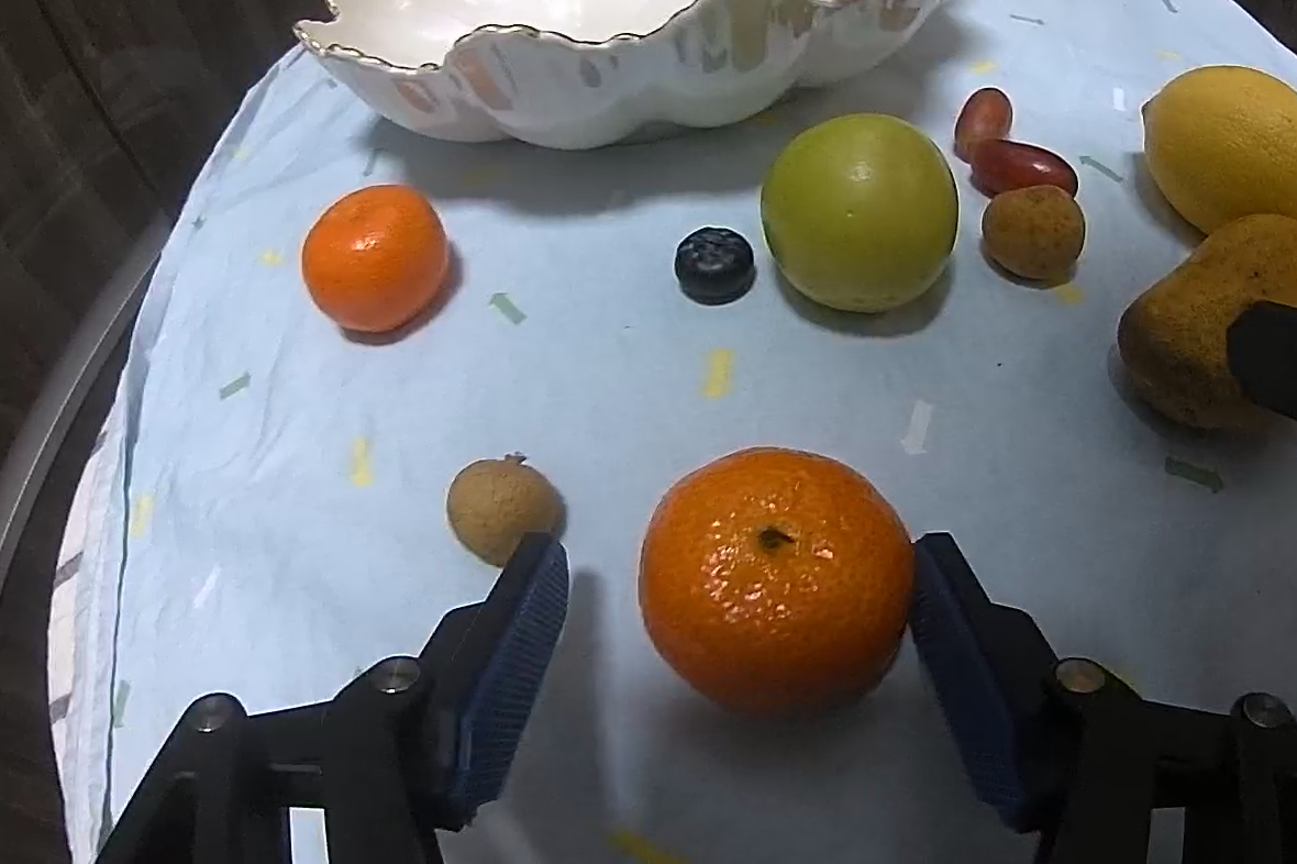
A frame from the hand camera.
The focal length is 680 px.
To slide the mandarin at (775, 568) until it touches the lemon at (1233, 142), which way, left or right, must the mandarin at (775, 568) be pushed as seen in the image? right
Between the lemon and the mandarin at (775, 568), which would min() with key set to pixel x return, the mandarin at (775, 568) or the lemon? the mandarin
